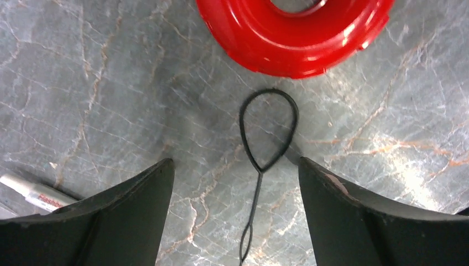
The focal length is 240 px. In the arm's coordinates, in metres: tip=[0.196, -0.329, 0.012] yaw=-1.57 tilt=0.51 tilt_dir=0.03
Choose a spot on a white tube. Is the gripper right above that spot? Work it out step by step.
White tube: pixel (41, 195)
Where the gripper would land: (235, 161)
Offset right in the image ≈ -0.123 m
Offset up in the image ≈ -0.019 m
Image right, in the arm's axes = (cos(yaw), sin(yaw)) = (cos(-1.57), sin(-1.57)) = (0.001, -1.000)
Image up, in the arm's axes = (-sin(yaw), cos(yaw)) = (1.000, 0.001)
Move = offset right × image right + offset up × image up = -0.123 × (0.001, -1.000) + (-0.019) × (1.000, 0.001) = (-0.019, 0.123) m
Goal = tip + move = (0.196, -0.329) + (-0.019, 0.123) = (0.177, -0.206) m
Distance to move = √((-0.019)² + 0.123²) = 0.124 m
Lined up (within 0.02 m)? 0.124 ≥ 0.02, so no
